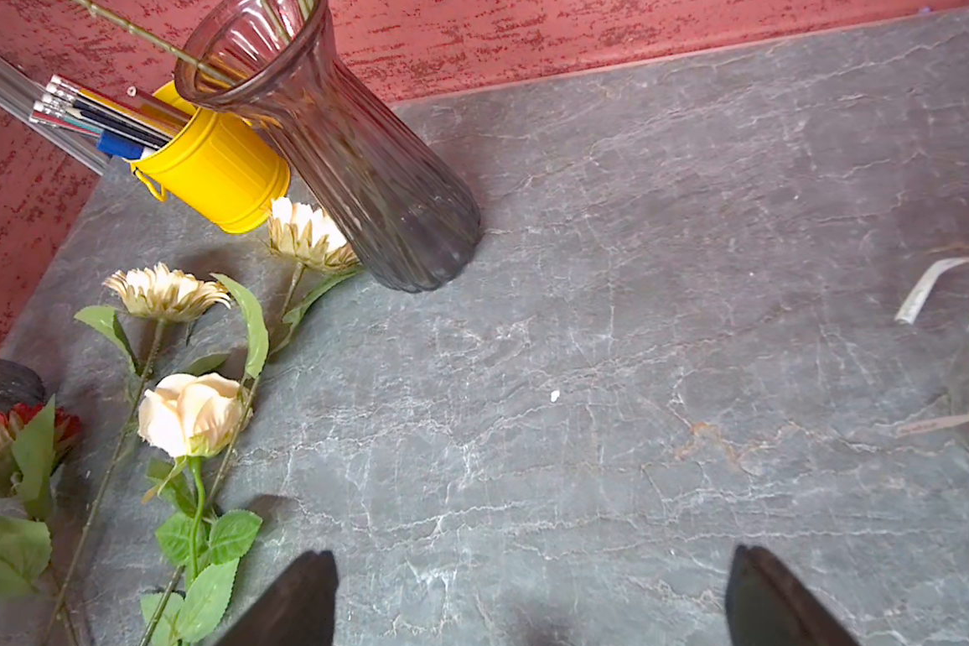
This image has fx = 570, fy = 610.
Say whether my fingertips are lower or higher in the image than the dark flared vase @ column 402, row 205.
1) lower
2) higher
1
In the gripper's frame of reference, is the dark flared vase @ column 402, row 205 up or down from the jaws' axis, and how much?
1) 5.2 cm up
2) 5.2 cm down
2
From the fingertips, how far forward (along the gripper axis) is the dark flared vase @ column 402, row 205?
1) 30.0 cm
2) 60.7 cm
1
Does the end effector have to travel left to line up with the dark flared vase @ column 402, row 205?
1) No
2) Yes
2
